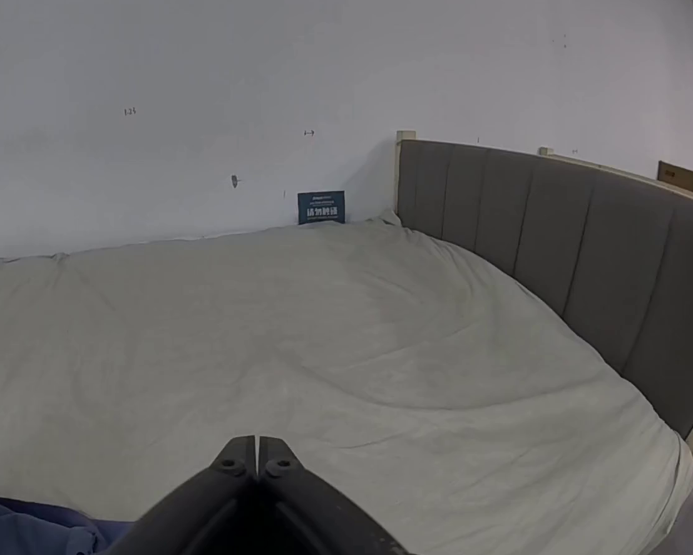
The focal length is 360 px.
How far away does the surface at (501, 530) sit from the point where this was shot? Reply in plain English. -> The z-distance from the camera to the surface at (501, 530) is 281 mm.
Need depth of the surface at (39, 465) from the camera. Reply in plain English. -> The surface at (39, 465) sits 267 mm from the camera.
Quick check: how far is the surface at (501, 530) from the surface at (440, 87)? Reply in plain English. -> The surface at (440, 87) lies at a distance from the surface at (501, 530) of about 1414 mm.
How far apart are the surface at (548, 471) and the surface at (39, 465) in real space, point to point? Reply in plain English. -> distance from the surface at (548, 471) to the surface at (39, 465) is roughly 599 mm
The surface at (409, 129) — depth? Reply in plain English. -> In this image, the depth of the surface at (409, 129) is roughly 1293 mm.
